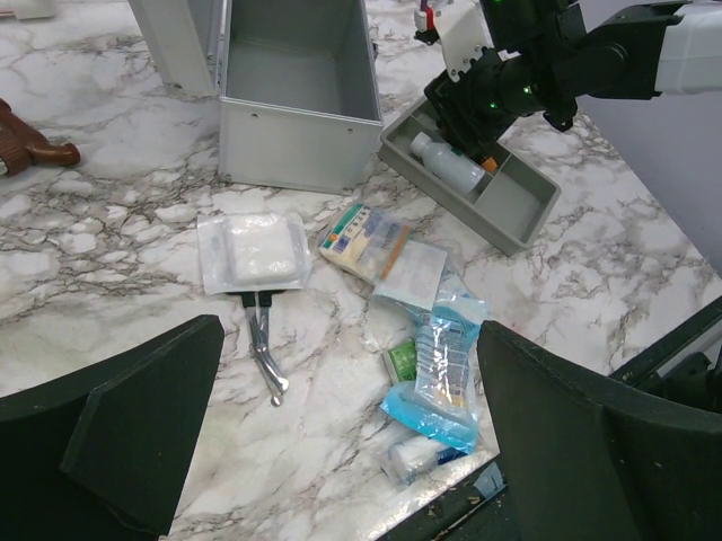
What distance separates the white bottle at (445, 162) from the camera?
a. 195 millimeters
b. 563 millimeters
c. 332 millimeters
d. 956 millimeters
b
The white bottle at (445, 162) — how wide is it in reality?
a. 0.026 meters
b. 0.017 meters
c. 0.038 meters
c
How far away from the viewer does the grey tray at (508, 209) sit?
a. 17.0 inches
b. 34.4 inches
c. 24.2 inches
c
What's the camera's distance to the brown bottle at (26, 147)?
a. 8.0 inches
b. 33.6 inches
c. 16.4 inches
c
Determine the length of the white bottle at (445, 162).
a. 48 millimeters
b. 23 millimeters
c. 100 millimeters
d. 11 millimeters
c
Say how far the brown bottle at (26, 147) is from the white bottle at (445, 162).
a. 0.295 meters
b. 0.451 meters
b
